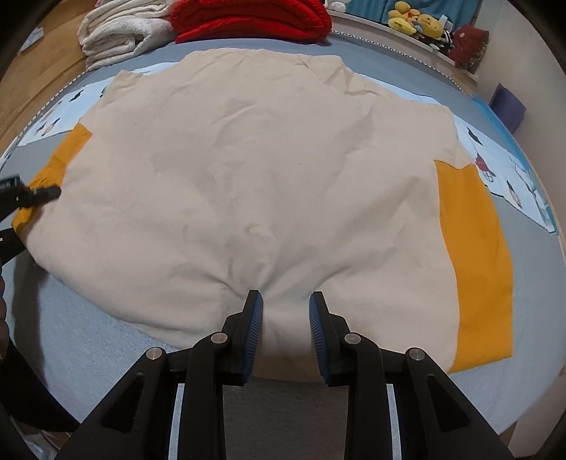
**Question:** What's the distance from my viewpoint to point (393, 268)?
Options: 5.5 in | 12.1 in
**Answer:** 5.5 in

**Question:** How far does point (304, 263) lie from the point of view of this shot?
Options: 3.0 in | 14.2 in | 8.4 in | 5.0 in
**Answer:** 5.0 in

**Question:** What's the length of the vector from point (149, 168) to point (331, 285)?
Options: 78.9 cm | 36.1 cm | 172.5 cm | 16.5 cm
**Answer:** 16.5 cm

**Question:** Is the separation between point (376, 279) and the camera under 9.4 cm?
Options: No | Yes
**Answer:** No

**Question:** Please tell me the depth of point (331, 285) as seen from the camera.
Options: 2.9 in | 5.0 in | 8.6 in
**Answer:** 5.0 in

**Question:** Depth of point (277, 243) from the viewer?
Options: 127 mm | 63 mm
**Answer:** 127 mm

